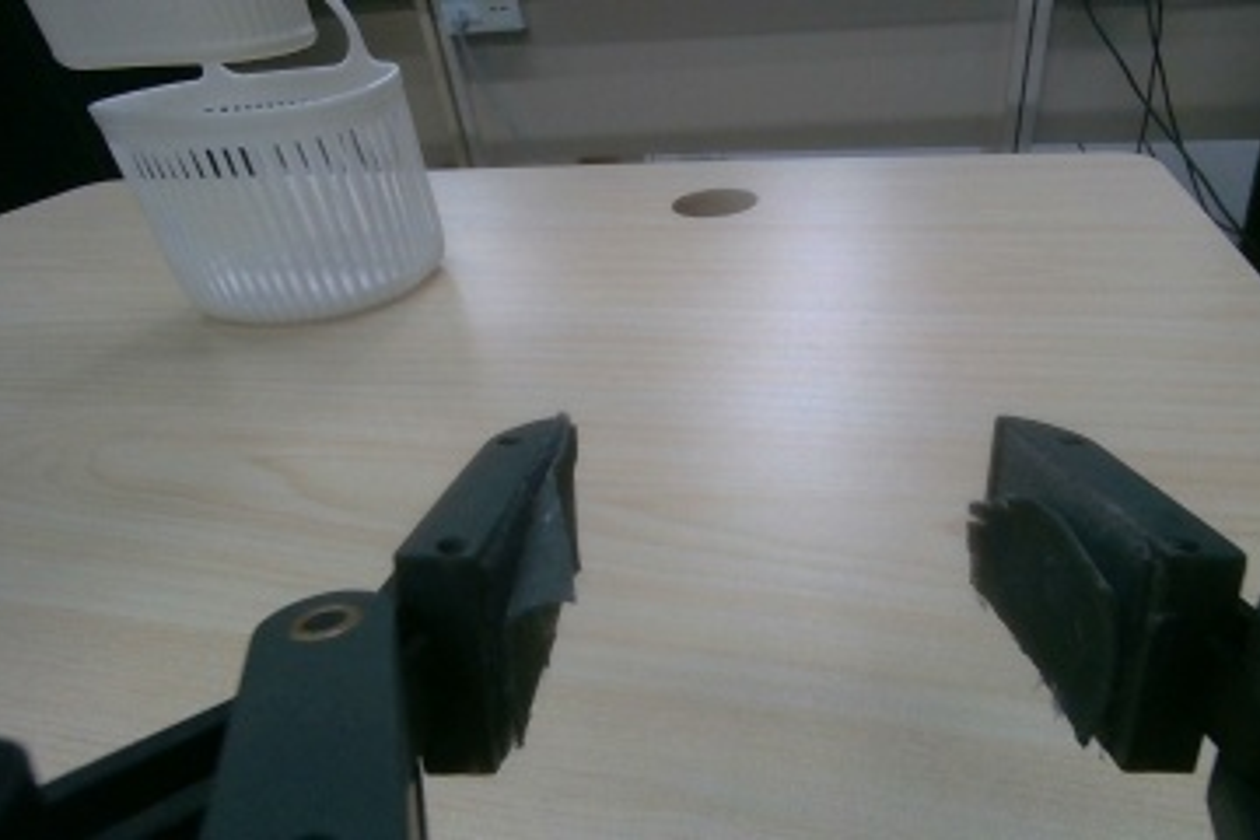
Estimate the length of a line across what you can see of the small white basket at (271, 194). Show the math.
Physical size: about 12.1 cm
Edge pixels: (159, 238), (412, 127)
Size in pixels = sqrt((412 - 159)^2 + (238 - 127)^2) = 276 px
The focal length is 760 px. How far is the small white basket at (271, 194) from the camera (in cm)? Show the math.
Depth = focal length * physical size / size in pixels = 760 * 12.1 / 276 = 33.3 cm
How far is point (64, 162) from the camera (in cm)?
118.4
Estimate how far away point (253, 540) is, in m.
0.228
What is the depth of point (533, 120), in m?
1.727
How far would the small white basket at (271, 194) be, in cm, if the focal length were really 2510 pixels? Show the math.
Depth = focal length * physical size / size in pixels = 2510 * 12.1 / 276 = 110.0 cm
